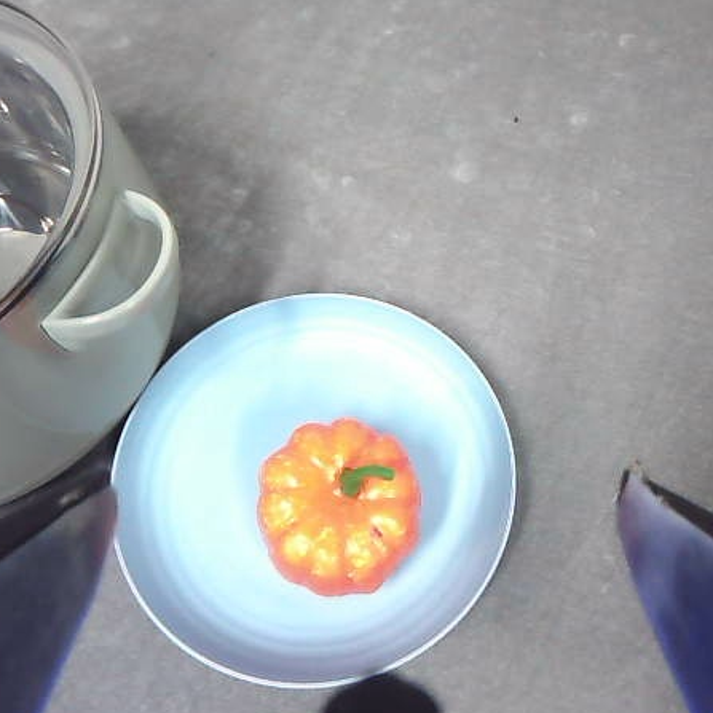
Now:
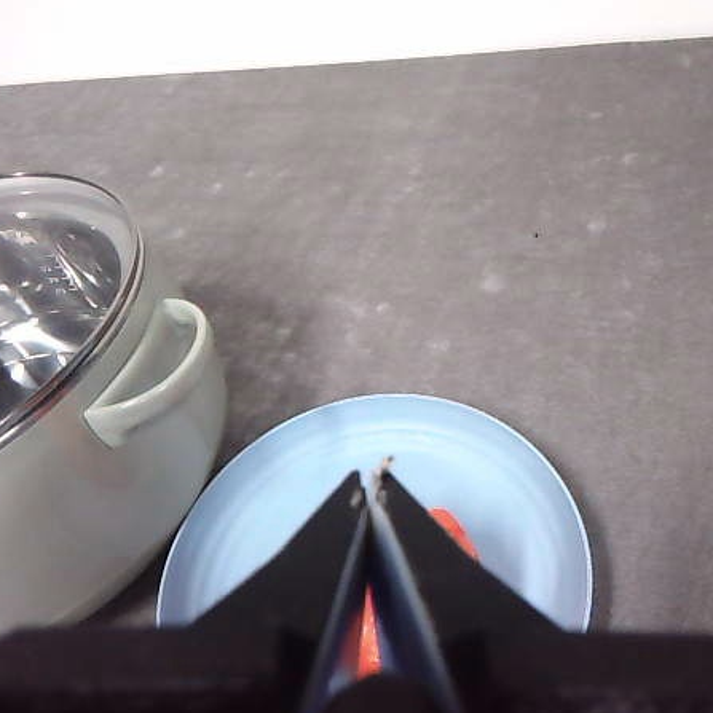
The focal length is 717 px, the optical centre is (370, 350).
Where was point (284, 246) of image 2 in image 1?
[244, 82]
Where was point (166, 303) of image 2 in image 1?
[127, 196]
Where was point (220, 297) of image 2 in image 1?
[170, 136]
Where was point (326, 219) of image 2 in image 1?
[292, 55]
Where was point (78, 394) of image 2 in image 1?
[37, 303]
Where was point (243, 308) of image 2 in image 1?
[196, 156]
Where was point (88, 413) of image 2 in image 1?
[47, 324]
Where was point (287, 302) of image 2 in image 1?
[245, 156]
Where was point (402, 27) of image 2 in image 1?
out of view
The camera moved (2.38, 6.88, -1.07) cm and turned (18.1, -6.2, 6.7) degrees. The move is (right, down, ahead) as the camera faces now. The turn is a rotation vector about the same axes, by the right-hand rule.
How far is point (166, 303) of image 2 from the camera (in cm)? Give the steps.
In image 1: (127, 196)
Lens distortion: small
Corrected for the turn = (127, 196) rotated by (-18.1, 6.2, -6.7) degrees = (211, 450)
Parallax in y = 450 - 303 = 147 px
Pixels from centre = 450 - 350 = 100 px
Depth = (focal length * move down - pixels from centre * move ahead) / parallax = (717 * 6.88 - 100 * (-1.07)) / 147 = (4932.96 - (-107)) / 147 = 5039.96 / 147 = 34.3 cm
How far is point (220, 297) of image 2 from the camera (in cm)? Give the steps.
In image 1: (170, 136)
Lens distortion: small
Corrected for the turn = (170, 136) rotated by (-18.1, 6.2, -6.7) degrees = (248, 389)
Parallax in y = 389 - 297 = 92 px
Pixels from centre = 389 - 350 = 39 px
Depth = (focal length * move down - pixels from centre * move ahead) / parallax = (717 * 6.88 - 39 * (-1.07)) / 92 = (4932.96 - (-41.73)) / 92 = 4974.69 / 92 = 54.1 cm
